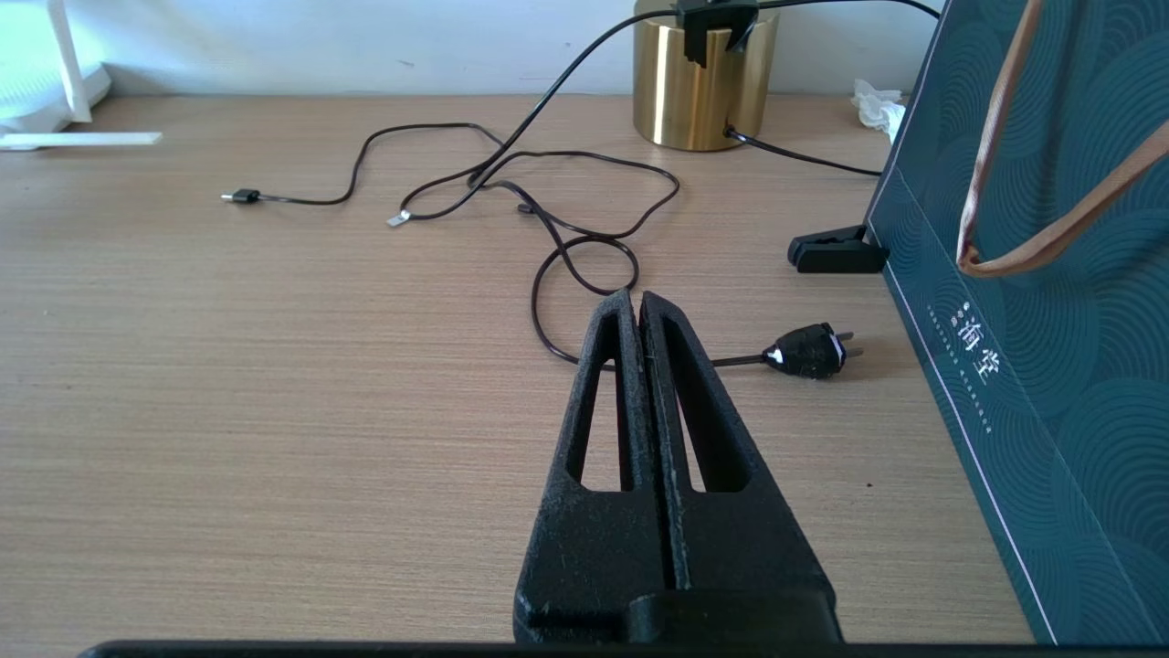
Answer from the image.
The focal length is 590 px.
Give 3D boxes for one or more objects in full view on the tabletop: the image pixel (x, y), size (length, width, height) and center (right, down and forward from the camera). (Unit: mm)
1. black power plug: [813, 351]; [52, 23, 25]; [124, 16, 323] mm

